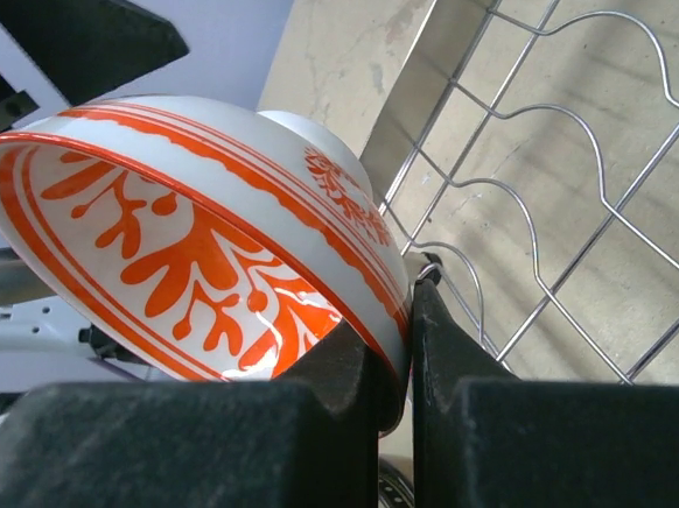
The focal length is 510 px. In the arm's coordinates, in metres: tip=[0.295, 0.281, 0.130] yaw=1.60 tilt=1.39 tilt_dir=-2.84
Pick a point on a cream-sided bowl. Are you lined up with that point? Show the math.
Cream-sided bowl: pixel (198, 227)
Spot straight below the gripper: (626, 325)
Error right in the picture ≈ -0.035 m
Error up in the picture ≈ 0.019 m
Picture right, in the arm's axes = (cos(yaw), sin(yaw)) = (cos(1.60), sin(1.60)) = (-0.029, 1.000)
Picture up, in the arm's axes = (-sin(yaw), cos(yaw)) = (-1.000, -0.029)
Move = error right * picture right + error up * picture up = -0.035 * (-0.029, 1.000) + 0.019 * (-1.000, -0.029) = (-0.018, -0.036) m
Goal = tip + move = (0.295, 0.281) + (-0.018, -0.036) = (0.277, 0.245) m
Distance to move = sqrt((-0.018)^2 + (-0.036)^2) = 0.040 m
Lined up (within 0.02 m)? 0.040 >= 0.02, so no
